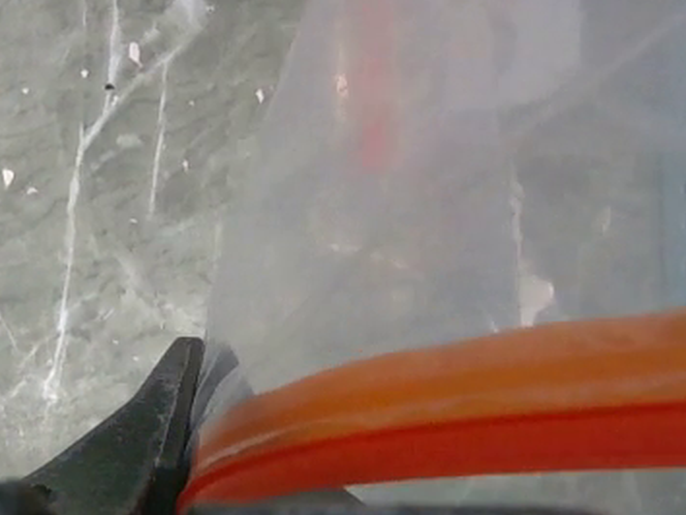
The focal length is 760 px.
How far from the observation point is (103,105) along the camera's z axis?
0.274 meters

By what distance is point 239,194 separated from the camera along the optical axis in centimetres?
29.2

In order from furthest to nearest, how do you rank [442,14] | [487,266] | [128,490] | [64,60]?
[487,266] → [442,14] → [64,60] → [128,490]

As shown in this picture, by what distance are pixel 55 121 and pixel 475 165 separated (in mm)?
162

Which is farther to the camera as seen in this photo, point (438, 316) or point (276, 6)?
point (438, 316)

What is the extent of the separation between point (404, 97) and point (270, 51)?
0.054m

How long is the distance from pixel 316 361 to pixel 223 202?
2.90 inches

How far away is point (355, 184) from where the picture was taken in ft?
0.981

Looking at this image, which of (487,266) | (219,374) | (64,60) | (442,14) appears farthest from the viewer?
(487,266)

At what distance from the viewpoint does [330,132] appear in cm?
29.4

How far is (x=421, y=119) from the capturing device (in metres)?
0.298

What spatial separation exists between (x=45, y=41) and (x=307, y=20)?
3.82 inches

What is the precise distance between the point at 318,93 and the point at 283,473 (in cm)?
22.4

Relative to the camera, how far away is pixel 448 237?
0.310 meters

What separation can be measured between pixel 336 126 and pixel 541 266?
100 mm

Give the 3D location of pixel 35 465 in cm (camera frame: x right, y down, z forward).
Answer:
(-12.8, 8.7, 30.2)

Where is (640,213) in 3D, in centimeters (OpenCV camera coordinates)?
(11.3, -1.7, 31.1)

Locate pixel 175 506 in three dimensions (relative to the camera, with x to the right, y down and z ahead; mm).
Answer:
(-17, 25, 75)

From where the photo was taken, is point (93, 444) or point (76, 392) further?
point (76, 392)

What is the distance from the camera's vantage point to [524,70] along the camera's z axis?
0.977 feet

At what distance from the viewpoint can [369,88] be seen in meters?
0.293

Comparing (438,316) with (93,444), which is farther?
(438,316)

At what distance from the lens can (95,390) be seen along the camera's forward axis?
0.298 metres
